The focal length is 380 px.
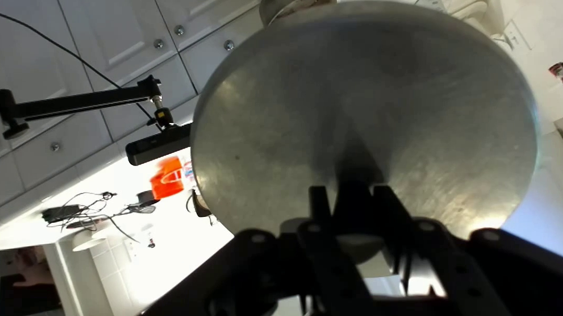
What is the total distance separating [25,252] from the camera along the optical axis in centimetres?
204.8

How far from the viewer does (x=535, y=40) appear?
1193mm

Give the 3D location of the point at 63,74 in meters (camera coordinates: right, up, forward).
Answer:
(-0.686, 0.262, 1.215)

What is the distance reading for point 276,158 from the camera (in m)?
0.163

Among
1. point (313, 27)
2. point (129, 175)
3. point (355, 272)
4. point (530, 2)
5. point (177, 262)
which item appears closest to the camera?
point (355, 272)

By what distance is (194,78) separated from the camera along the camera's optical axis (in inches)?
46.67

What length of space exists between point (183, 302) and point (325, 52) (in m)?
0.093

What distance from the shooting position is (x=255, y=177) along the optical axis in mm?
169

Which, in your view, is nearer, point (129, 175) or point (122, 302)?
point (129, 175)

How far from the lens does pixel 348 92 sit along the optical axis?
0.143 meters

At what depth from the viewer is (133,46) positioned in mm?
1202

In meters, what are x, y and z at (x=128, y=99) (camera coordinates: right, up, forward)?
(-0.273, 0.104, 0.687)

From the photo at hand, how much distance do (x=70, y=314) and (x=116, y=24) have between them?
1308 millimetres

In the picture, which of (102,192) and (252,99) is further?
(102,192)

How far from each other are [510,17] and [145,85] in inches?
48.40

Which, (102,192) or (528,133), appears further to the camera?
(102,192)

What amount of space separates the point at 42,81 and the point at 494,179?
4.553ft

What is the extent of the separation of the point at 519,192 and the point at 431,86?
0.066 meters

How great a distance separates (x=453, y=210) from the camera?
0.560 ft

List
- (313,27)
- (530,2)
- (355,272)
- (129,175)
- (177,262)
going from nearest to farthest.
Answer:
(355,272) → (313,27) → (530,2) → (129,175) → (177,262)

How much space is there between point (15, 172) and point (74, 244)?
0.658 m

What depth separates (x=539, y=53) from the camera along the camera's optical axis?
3.934 feet

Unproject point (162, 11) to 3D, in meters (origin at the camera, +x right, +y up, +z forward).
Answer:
(-0.370, 0.457, 1.199)
